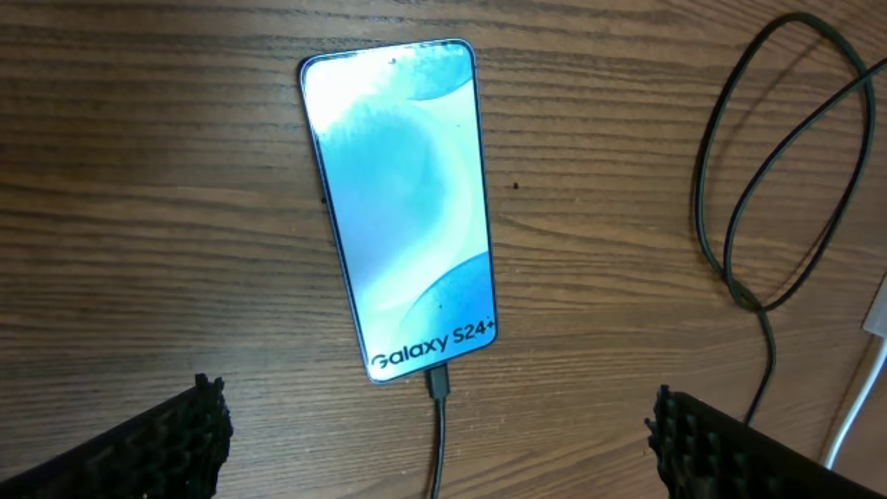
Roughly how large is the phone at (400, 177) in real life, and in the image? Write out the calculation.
Actual size ≈ 15.7 cm
Opposite edges: (384, 48), (426, 368)
Apparent size = √((426 - 384)² + (368 - 48)²) = 323 px
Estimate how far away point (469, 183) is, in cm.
21.6
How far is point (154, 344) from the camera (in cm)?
19.2
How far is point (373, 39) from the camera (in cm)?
18.7
